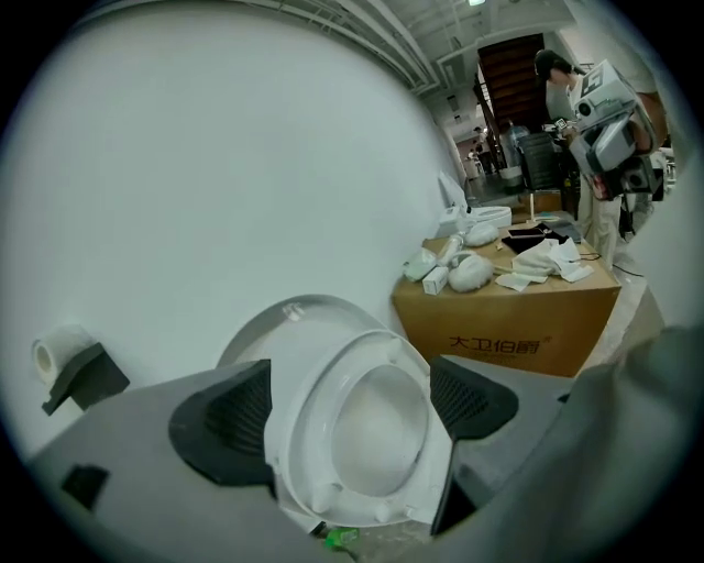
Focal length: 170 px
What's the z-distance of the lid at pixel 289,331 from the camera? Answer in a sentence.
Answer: It's about 0.244 m away.
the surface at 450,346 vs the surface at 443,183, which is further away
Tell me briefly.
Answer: The surface at 443,183, by depth.
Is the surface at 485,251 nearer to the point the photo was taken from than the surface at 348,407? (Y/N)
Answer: N
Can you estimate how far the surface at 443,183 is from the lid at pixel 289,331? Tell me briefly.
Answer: Roughly 2.014 m.
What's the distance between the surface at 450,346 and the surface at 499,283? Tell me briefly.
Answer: 0.345 m
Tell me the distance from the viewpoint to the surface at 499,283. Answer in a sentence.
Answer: I'd say 0.432 m.
